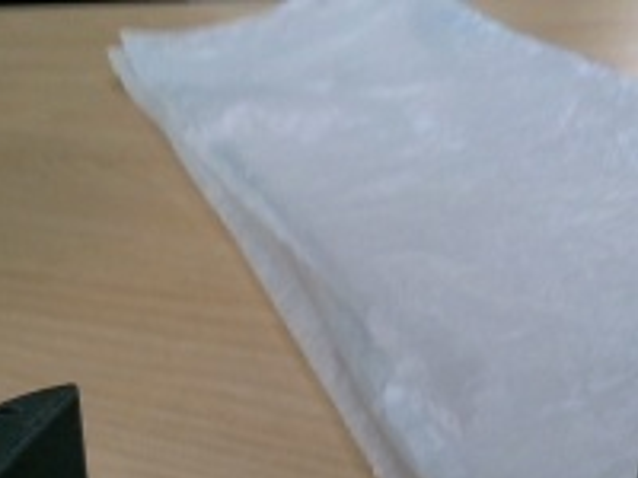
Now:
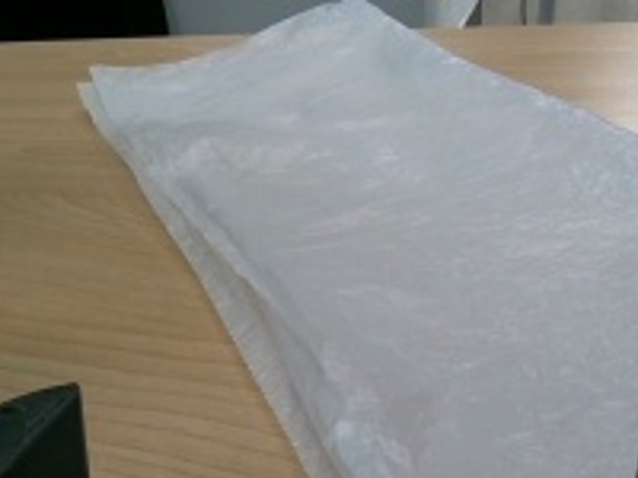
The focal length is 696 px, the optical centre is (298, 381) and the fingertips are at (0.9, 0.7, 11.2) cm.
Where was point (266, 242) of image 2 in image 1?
[306, 209]
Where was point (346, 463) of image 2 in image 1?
[396, 428]
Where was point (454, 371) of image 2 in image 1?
[501, 339]
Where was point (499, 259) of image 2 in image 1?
[544, 228]
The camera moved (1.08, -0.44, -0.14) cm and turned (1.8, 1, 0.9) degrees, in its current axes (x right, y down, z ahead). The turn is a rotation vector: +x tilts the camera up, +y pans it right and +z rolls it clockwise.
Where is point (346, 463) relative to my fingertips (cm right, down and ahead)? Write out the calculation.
In image 1: (396, 428)
Lens distortion: small
Corrected for the turn = (396, 428) rotated by (-1.8, -1, -0.9) degrees = (385, 448)
Disparity in x = 385 − 346 = 39 px
Pixels from centre = 385 − 298 = 87 px
Depth = (focal length × move right − pixels from centre × move ahead) / disparity = (696 × 1.08 − 87 × (-0.14)) / 39 = (751.68 − (-12.18)) / 39 = 763.86 / 39 = 19.6 cm
Right of the camera = (x − centre x) × depth / focal length = (346 − 298) × 19.6 / 696 = 1.4 cm
Down from the camera = (y − centre y) × depth / focal length = (463 − 381) × 19.6 / 696 = 2.3 cm
From the fingertips = (right, down, depth) − fingertips = (1.4, 2.3, 19.6) − (0.9, 0.7, 11.2) = (0.5, 1.6, 8.4) cm
Between the fingers? no
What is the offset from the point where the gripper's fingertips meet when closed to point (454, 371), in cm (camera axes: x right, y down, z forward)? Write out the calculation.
In image 1: (501, 339)
Lens distortion: small
Corrected for the turn = (501, 339) rotated by (-1.8, -1, -0.9) degrees = (487, 358)
Disparity in x = 487 − 454 = 33 px
Pixels from centre = 487 − 298 = 189 px
Depth = (focal length × move right − pixels from centre × move ahead) / disparity = (696 × 1.08 − 189 × (-0.14)) / 33 = (751.68 − (-26.46)) / 33 = 778.14 / 33 = 23.6 cm
Right of the camera = (x − centre x) × depth / focal length = (454 − 298) × 23.6 / 696 = 5.3 cm
Down from the camera = (y − centre y) × depth / focal length = (371 − 381) × 23.6 / 696 = -0.3 cm
From the fingertips = (right, down, depth) − fingertips = (5.3, -0.3, 23.6) − (0.9, 0.7, 11.2) = (4.4, -1.0, 12.4) cm
Between the fingers? no
